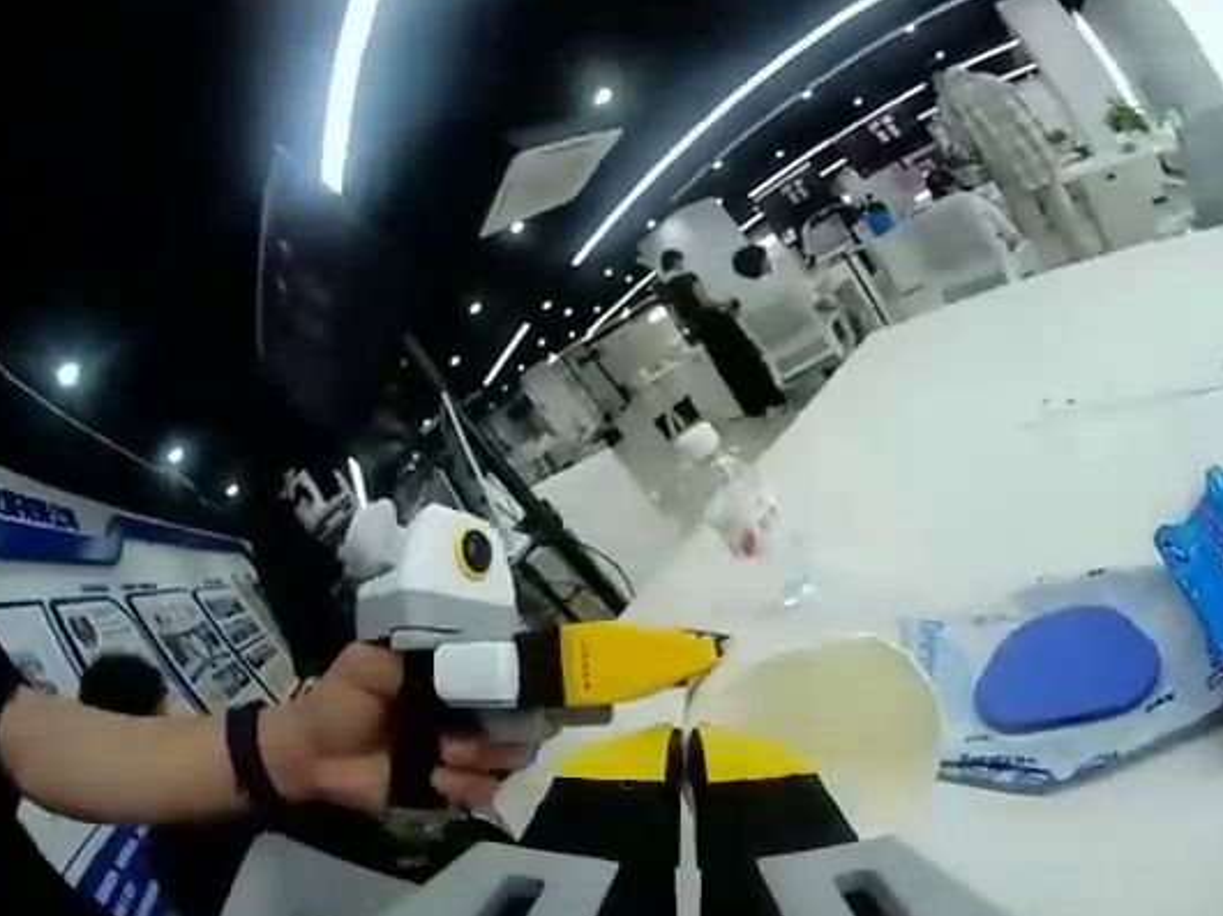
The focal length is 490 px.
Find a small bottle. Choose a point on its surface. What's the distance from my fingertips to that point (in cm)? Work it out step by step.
Where the fingertips would meet: at (723, 719), depth ≈ 12.8 cm
Small bottle: at (744, 511), depth ≈ 38.8 cm
Forward = object depth - fingertip depth = 38.8 - 12.8 = 26.0 cm
Right of the fingertips ≈ 3.8 cm
Down from the fingertips ≈ -6.3 cm
Total distance = √(forward² + right² + down²) = √(26.0² + 3.8² + (-6.3)²) = 27.0 cm
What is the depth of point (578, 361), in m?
4.924
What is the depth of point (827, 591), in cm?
41.0
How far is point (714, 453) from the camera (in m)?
0.386
